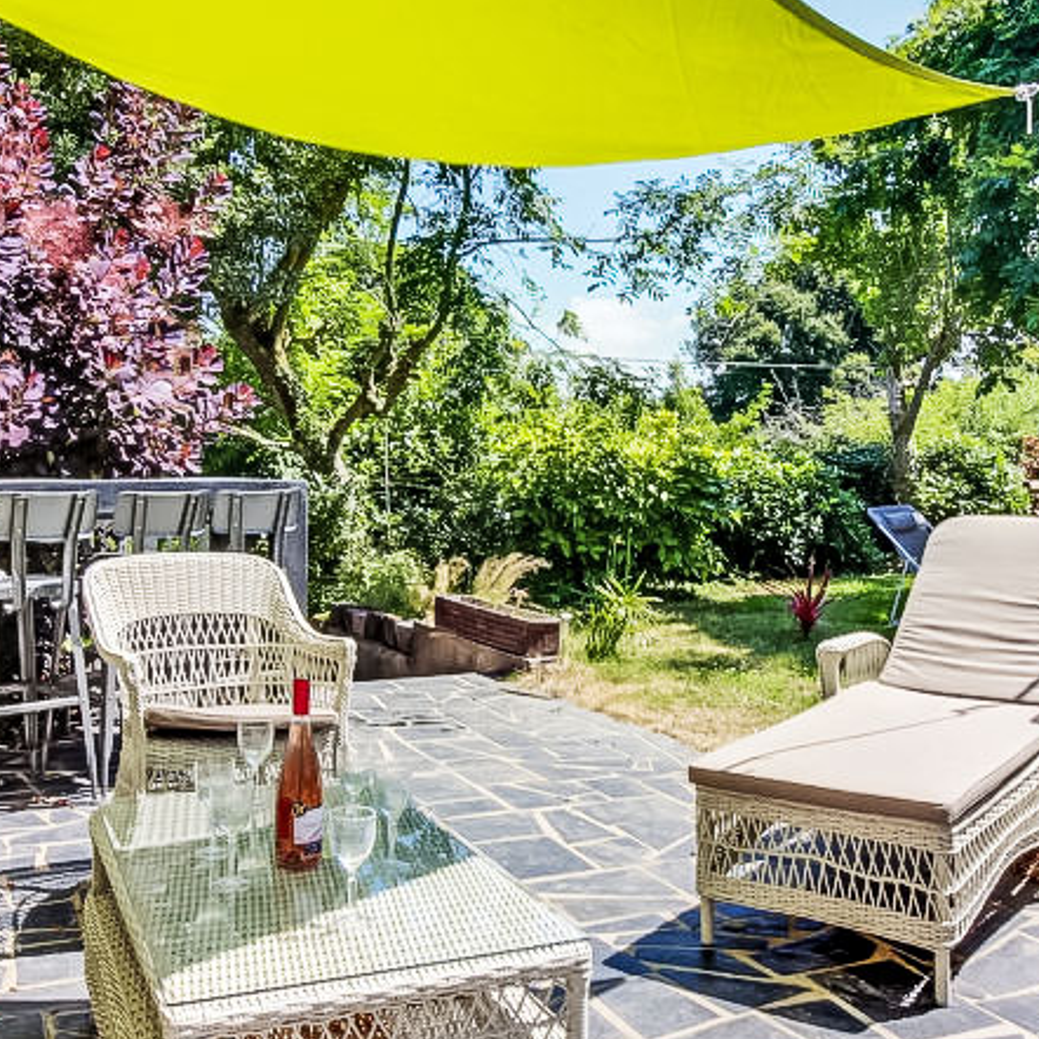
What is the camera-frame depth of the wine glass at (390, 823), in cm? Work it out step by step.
Edge pixels: (394, 776), (390, 861)
Actual size across the line of sight ≈ 20.9 cm
Size in pixels = √((394 − 390)² + (861 − 776)²) = 85 px
Focal length ≈ 1190 px
Distance from the camera = focal length × actual size ÷ size in pixels = 1190 × 20.9 ÷ 85 = 292.6 cm
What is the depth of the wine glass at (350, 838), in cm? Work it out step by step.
Edge pixels: (356, 794), (346, 891)
Actual size across the line of sight ≈ 21.5 cm
Size in pixels = √((356 − 346)² + (891 − 794)²) = 98 px
Distance from the camera = focal length × actual size ÷ size in pixels = 1190 × 21.5 ÷ 98 = 261.1 cm
